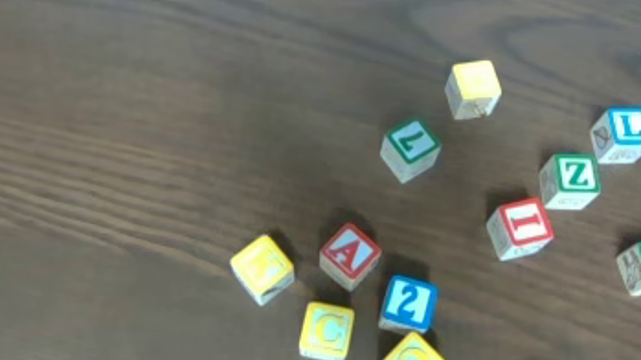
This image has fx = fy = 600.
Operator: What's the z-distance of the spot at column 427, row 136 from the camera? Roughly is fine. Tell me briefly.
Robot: Roughly 0.42 meters from the viewpoint.
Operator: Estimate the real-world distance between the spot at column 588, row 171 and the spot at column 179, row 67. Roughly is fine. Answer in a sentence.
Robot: My estimate is 0.32 meters.
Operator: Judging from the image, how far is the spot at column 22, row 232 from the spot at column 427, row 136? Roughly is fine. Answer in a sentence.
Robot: That's roughly 0.29 meters.
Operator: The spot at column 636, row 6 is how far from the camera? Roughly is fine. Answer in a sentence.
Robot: Its depth is about 0.52 meters.
